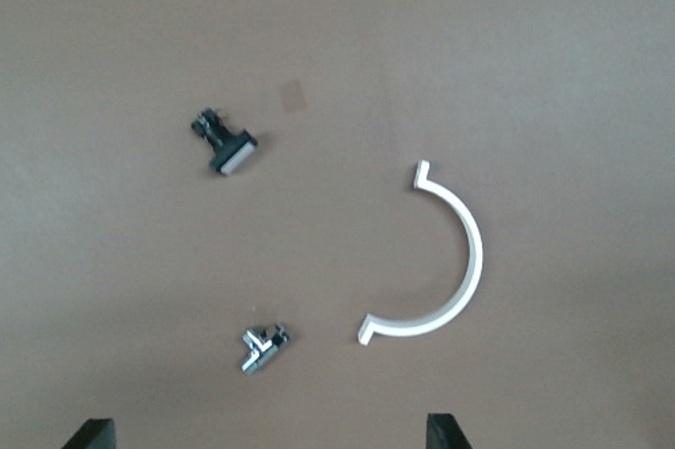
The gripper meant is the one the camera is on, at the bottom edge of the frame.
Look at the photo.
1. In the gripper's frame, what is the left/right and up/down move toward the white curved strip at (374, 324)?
Right: 3.1 inches, down: 2.6 inches.
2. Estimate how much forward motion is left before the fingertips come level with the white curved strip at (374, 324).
About 14.4 inches.
